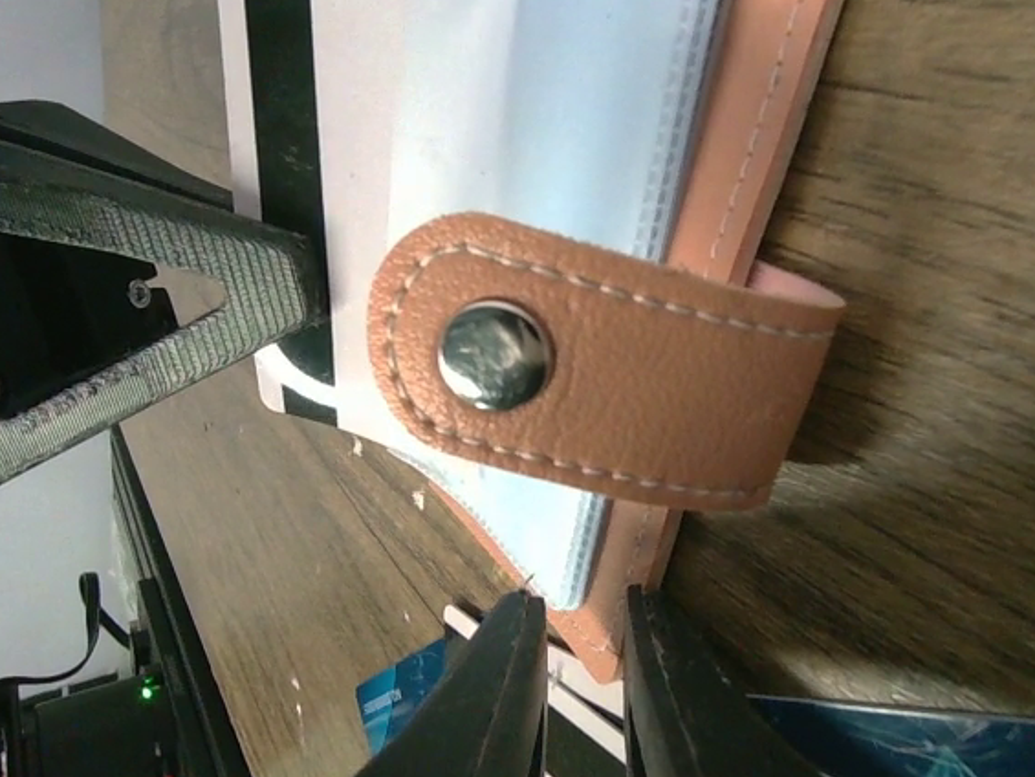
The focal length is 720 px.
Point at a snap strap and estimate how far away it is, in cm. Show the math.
Position in the image: (614, 367)
Endpoints: (368, 323), (806, 404)
Size in the image = sqrt((806 - 368)^2 + (404 - 323)^2) = 445 px
True size ≈ 4.0 cm
Distance from the camera = focal length * true size / size in the image = 720 * 4.0 / 445 = 6.5 cm
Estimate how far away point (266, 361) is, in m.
0.139
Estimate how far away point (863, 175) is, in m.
0.069
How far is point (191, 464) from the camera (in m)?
0.341
